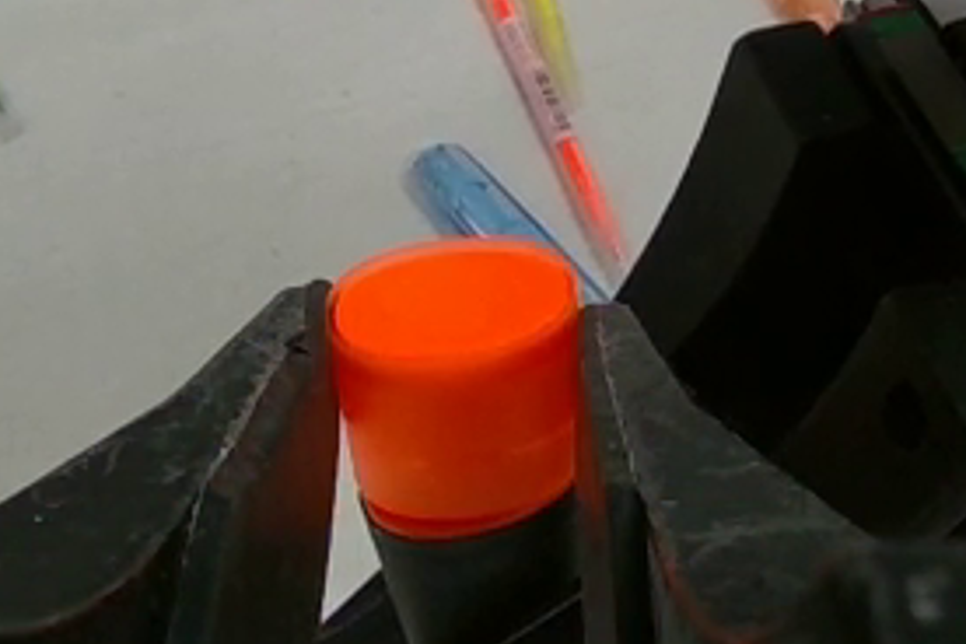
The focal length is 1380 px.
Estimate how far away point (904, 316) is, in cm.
14.0
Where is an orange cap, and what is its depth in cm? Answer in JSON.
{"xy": [453, 330], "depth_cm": 13.7}
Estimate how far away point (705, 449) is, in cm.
10.0
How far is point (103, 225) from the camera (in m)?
0.414
